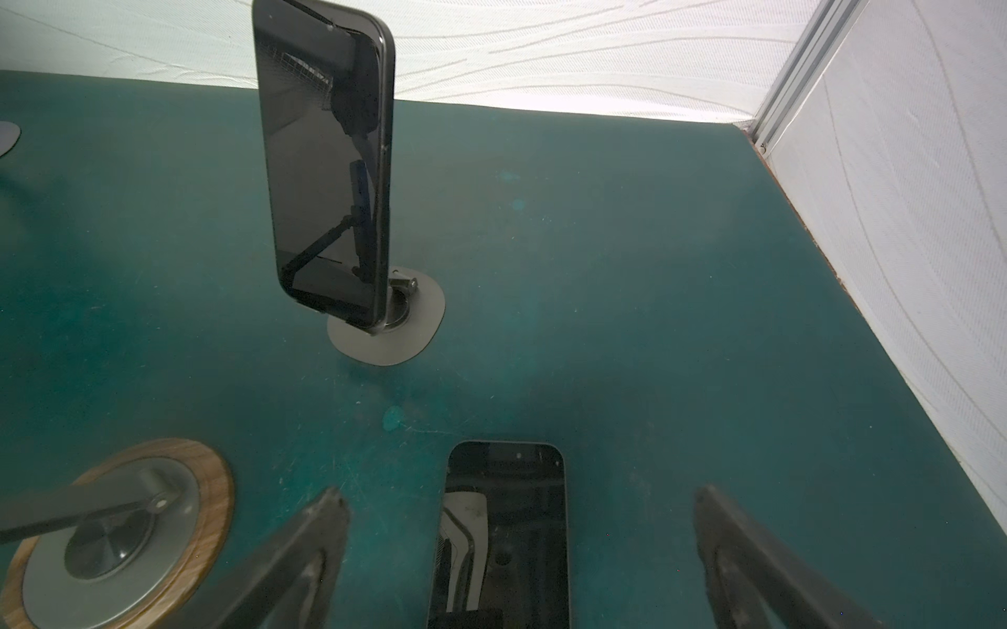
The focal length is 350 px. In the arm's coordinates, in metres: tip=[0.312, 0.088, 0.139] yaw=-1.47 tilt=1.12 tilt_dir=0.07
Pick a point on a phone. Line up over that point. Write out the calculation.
Phone: at (328, 163)
Spot straight below the gripper: (500, 550)
Gap right in the picture ≈ -0.094 m
Gap up in the picture ≈ 0.145 m
Picture right, in the arm's axes = (cos(yaw), sin(yaw)) = (cos(-1.47), sin(-1.47)) = (0.101, -0.995)
Picture up, in the arm's axes = (-sin(yaw), cos(yaw)) = (0.995, 0.101)
Move = gap right · picture right + gap up · picture up = -0.094 · (0.101, -0.995) + 0.145 · (0.995, 0.101) = (0.135, 0.108) m
Target = tip + move = (0.312, 0.088) + (0.135, 0.108) = (0.447, 0.196) m
Length of the move = √(0.135² + 0.108²) = 0.173 m
Lined up already (within 0.02 m)? 0.173 ≥ 0.02, so no
